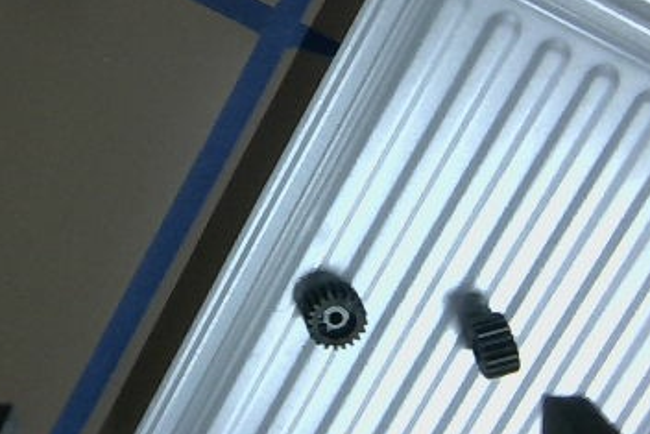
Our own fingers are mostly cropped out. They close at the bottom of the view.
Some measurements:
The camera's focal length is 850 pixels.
Question: I'm aiming for the small black bearing gear seen at (x=331, y=309): left or right from here?
Answer: right

Question: Is the ribbed metal tray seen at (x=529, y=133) sitting left or right of the fingertips?
Answer: right

Question: How far must I push the gripper forward so the fingertips line up with the ribbed metal tray in millimeters?
Answer: 138

Question: how far forward must the claw go to be level with the small black bearing gear seen at (x=331, y=309)
I need it in millimeters.
Answer: 134

